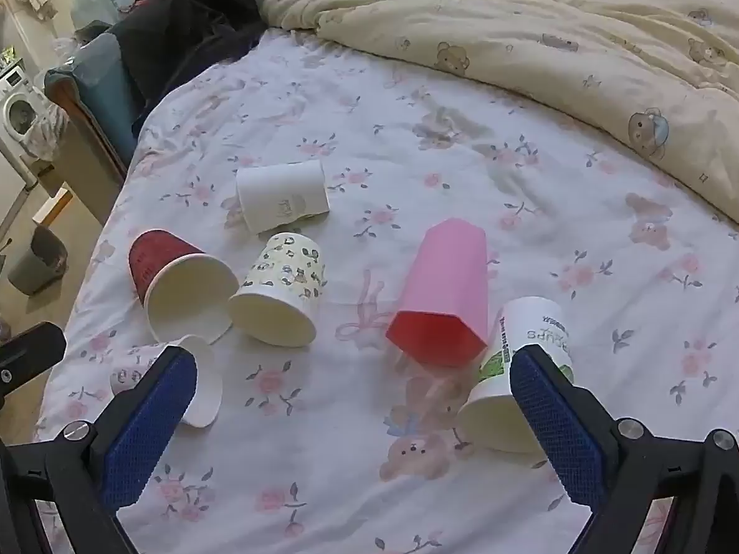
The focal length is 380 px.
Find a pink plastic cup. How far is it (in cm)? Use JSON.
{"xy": [438, 324], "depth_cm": 22.9}
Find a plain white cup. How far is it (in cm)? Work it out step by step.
Pixel: (276, 195)
Endpoints: (239, 202), (325, 190)
Size in the image = √((325 − 239)² + (202 − 190)²) = 87 px
True size ≈ 8.2 cm
Distance from the camera = focal length × true size / size in the image = 380 × 8.2 / 87 = 35.8 cm
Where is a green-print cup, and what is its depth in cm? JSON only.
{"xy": [491, 420], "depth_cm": 18.9}
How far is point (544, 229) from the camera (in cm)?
31.2
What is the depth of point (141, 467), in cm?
7.1
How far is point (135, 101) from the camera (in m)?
0.609
